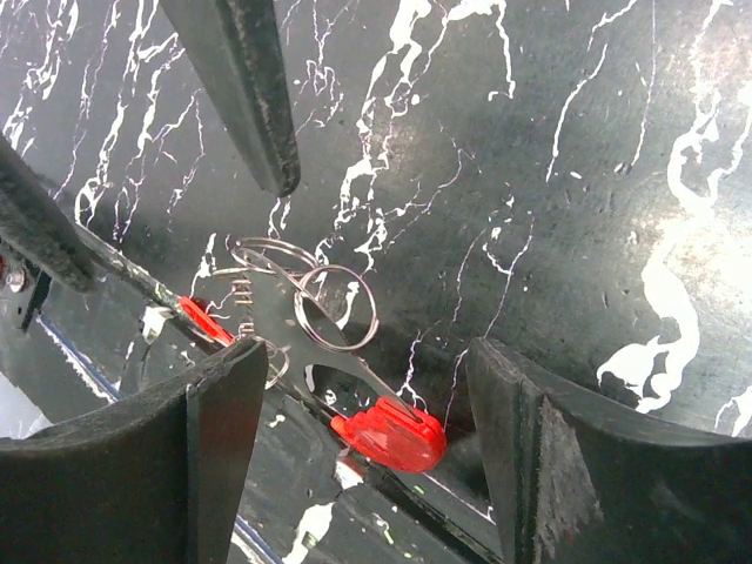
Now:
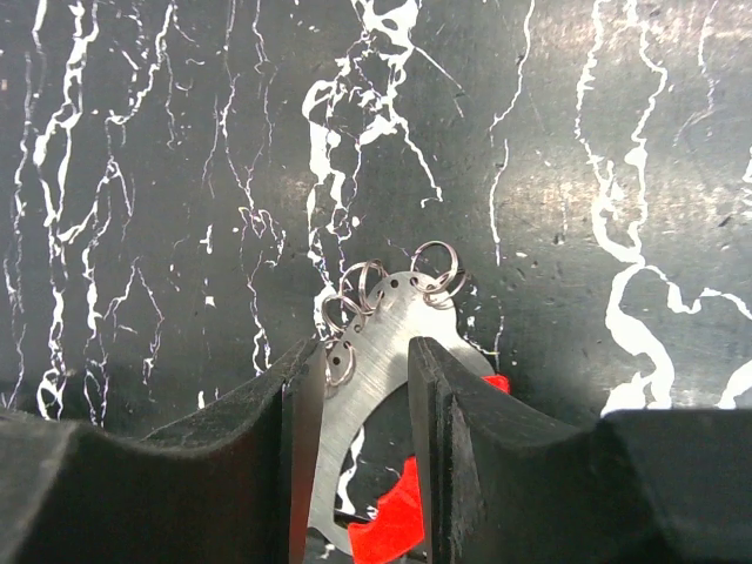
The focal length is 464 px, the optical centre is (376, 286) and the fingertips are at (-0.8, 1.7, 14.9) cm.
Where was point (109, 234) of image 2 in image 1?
[182, 61]
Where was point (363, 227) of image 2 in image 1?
[421, 107]
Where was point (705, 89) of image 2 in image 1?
out of view
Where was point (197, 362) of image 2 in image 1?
[221, 202]
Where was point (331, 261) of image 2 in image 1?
[378, 135]
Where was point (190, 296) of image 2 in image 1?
[234, 138]
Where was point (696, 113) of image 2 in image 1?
out of view
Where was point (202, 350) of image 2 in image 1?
[228, 192]
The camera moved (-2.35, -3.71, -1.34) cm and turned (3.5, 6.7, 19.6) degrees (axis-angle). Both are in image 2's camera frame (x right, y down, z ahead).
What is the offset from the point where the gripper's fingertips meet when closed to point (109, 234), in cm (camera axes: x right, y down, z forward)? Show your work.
Same point in image 1: (182, 61)
Lens distortion: small
Without the rotation = (182, 61) rotated by (-3.5, -6.7, -19.6) degrees = (57, 171)
Shift in y = 171 - 234 = -63 px
Pixels from centre = 171 - 286 = -115 px
Depth = (focal length * move down - pixels from centre * move ahead) / shift = (464 * (-3.71) - (-115) * (-1.34)) / (-63) = (-1721.44 - 154.1) / (-63) = -1875.54 / (-63) = 29.8 cm
Right of the camera ~ -17.4 cm
Down from the camera ~ -3.4 cm
From the fingertips = (right, down, depth) - fingertips = (-17.4, -3.4, 29.8) - (-0.8, 1.7, 14.9) = (-16.6, -5.1, 14.9) cm
Between the fingers? no
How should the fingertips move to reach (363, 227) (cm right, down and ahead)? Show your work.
Same point in image 1: (421, 107)
Lens distortion: small
Without the rotation = (421, 107) rotated by (-3.5, -6.7, -19.6) degrees = (311, 142)
Shift in y = 142 - 227 = -85 px
Pixels from centre = 142 - 286 = -144 px
Depth = (focal length * move down - pixels from centre * move ahead) / shift = (464 * (-3.71) - (-144) * (-1.34)) / (-85) = (-1721.44 - 192.96) / (-85) = -1914.4 / (-85) = 22.5 cm
Right of the camera = (x - centre x) * depth / focal length = (363 - 376) * 22.5 / 464 = -0.6 cm
Down from the camera = (y - centre y) * depth / focal length = (227 - 286) * 22.5 / 464 = -2.9 cm
From the fingertips = (right, down, depth) - fingertips = (-0.6, -2.9, 22.5) - (-0.8, 1.7, 14.9) = (0.2, -4.6, 7.6) cm
Between the fingers? no
